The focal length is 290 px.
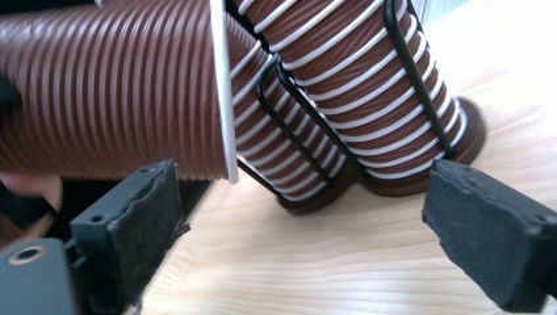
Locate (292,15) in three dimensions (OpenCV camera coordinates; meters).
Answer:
(0.008, -0.080, 0.160)

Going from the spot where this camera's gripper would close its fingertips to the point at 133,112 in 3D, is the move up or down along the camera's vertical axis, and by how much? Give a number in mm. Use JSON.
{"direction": "up", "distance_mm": 24}

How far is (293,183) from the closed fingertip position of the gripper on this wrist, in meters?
0.16

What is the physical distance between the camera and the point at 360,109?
18.7 centimetres

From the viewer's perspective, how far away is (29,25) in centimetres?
11.4

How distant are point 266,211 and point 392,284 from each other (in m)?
0.19

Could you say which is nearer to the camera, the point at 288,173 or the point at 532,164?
the point at 532,164

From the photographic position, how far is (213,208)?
469 mm

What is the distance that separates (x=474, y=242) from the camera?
0.07 metres

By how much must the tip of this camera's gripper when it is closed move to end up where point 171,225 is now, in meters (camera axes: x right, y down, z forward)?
(-0.041, 0.014, -0.026)

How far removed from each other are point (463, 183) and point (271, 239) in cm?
23.8

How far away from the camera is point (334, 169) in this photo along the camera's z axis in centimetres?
26.6

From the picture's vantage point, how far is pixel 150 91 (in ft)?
0.34

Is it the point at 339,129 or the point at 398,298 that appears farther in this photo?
the point at 339,129

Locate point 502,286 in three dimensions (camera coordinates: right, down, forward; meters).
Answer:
(0.052, 0.030, 0.065)

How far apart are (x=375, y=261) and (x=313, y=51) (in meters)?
0.14

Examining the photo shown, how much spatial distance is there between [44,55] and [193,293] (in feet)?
0.94

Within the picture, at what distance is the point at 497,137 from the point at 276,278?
0.20 metres

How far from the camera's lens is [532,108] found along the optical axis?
0.19m

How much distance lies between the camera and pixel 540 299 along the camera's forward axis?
62 mm

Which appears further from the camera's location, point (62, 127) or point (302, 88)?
point (302, 88)

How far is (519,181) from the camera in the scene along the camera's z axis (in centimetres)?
16.5

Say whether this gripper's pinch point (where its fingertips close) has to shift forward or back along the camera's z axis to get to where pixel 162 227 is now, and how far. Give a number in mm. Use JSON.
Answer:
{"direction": "back", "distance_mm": 32}

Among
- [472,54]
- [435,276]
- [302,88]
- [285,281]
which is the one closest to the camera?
[435,276]

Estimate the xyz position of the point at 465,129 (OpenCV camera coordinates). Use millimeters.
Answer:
(135, -20, 204)

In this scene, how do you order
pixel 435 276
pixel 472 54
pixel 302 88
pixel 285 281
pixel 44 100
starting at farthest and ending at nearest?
pixel 472 54
pixel 285 281
pixel 302 88
pixel 435 276
pixel 44 100
